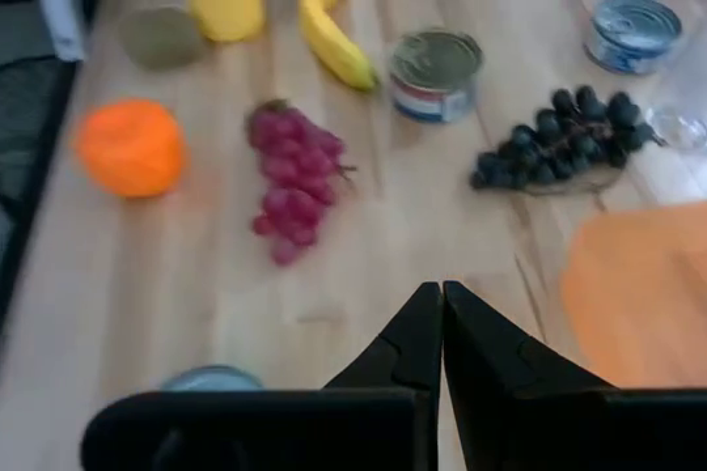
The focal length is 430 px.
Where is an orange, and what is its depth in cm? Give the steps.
Position in the image: (131, 145)
Endpoints: (126, 100), (133, 198)
Apparent size = sqrt((133 - 126)**2 + (198 - 100)**2) = 98 px
Actual size ~ 7.5 cm
Depth = focal length * actual size / apparent size = 430 * 7.5 / 98 = 32.9 cm
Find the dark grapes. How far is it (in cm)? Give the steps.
Position in the image: (562, 136)
Endpoints: (512, 191), (632, 100)
Apparent size = sqrt((632 - 512)**2 + (191 - 100)**2) = 151 px
Actual size ~ 12.6 cm
Depth = focal length * actual size / apparent size = 430 * 12.6 / 151 = 35.9 cm
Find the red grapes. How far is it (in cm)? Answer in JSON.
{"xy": [291, 196], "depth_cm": 29.7}
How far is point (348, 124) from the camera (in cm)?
38.9
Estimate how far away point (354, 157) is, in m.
0.370
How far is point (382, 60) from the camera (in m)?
0.432
